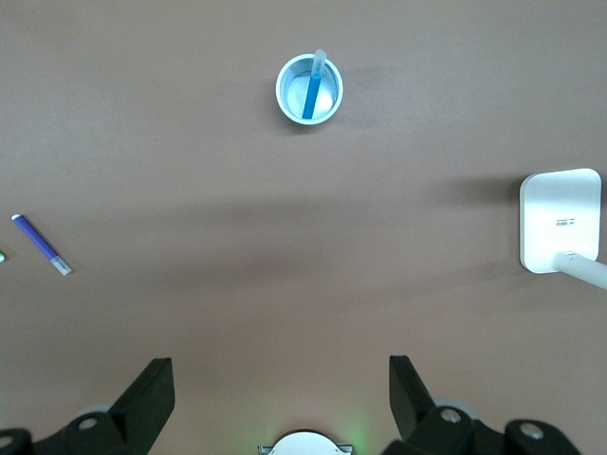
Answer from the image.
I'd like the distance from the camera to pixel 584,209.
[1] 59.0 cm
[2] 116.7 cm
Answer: 1
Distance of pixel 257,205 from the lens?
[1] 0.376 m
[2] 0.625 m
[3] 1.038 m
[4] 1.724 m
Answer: 2
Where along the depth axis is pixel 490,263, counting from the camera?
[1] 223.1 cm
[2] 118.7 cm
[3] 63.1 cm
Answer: 3
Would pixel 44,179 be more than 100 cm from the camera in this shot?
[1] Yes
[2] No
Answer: 2
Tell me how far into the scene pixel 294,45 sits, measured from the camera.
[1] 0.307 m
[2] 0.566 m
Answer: 2
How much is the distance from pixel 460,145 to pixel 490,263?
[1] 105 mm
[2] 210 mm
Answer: 2
